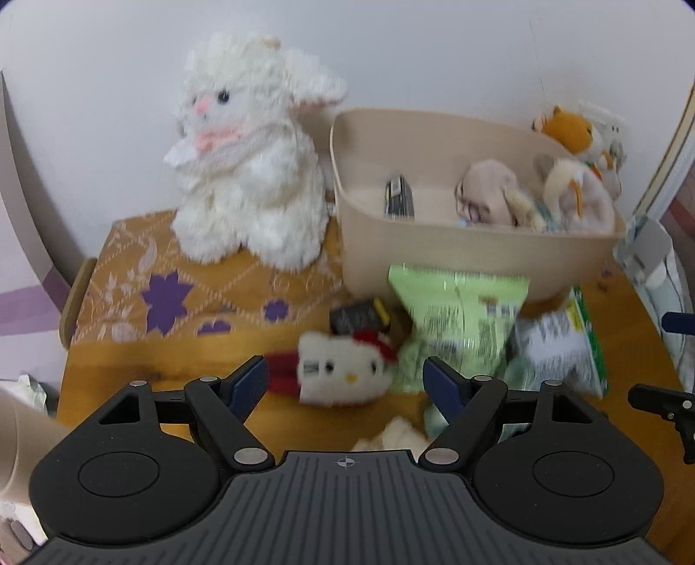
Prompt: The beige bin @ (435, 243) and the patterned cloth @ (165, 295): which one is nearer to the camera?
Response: the beige bin

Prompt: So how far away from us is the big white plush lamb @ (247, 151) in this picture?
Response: approximately 0.232 meters

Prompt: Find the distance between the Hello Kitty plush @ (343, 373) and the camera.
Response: approximately 0.211 meters

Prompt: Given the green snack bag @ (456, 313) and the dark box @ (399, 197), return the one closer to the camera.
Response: the green snack bag

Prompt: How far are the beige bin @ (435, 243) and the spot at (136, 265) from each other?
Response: approximately 0.323 meters

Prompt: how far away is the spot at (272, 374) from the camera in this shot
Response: approximately 0.239 meters

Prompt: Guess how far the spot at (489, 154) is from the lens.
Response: approximately 0.349 meters

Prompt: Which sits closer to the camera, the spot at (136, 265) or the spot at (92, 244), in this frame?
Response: the spot at (136, 265)

